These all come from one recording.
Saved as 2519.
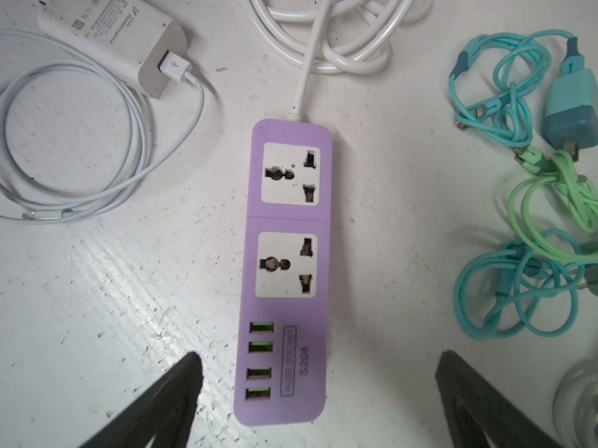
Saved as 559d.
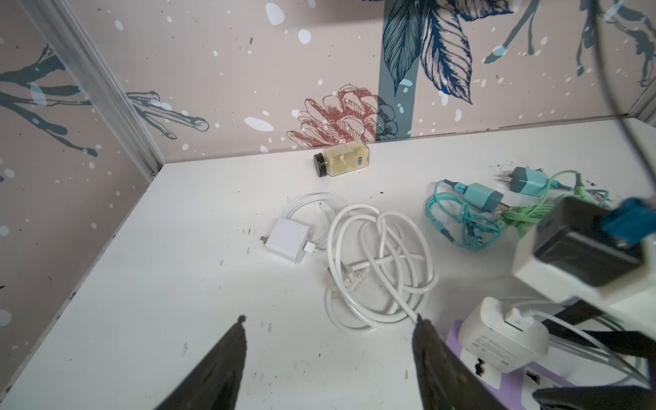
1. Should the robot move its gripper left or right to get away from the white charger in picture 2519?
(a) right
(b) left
a
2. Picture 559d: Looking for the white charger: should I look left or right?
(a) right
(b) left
a
